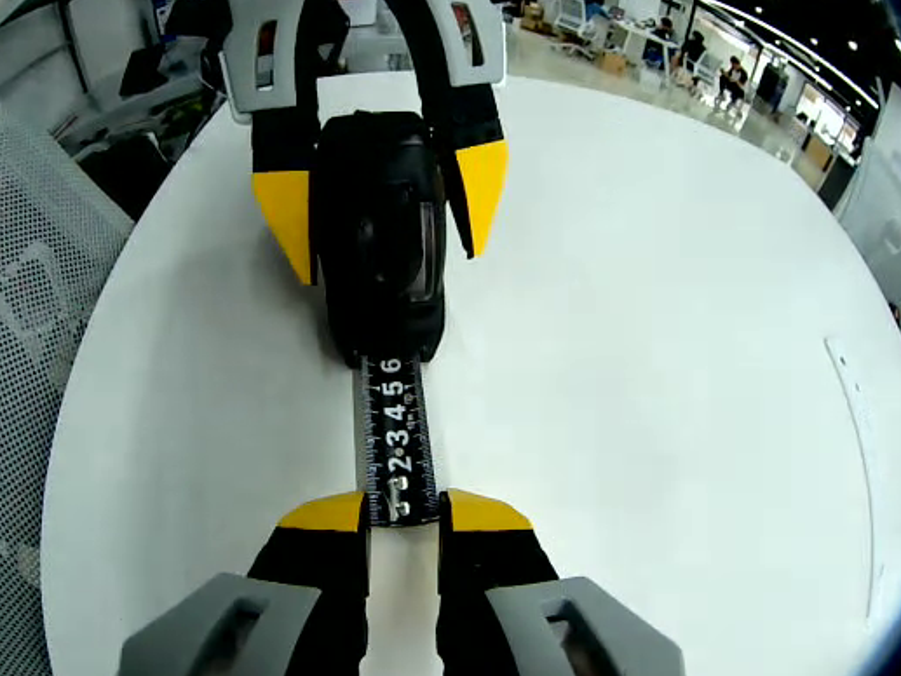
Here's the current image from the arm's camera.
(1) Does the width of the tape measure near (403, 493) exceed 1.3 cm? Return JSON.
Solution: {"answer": true}
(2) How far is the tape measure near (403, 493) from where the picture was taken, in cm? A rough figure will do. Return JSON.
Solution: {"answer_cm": 12}
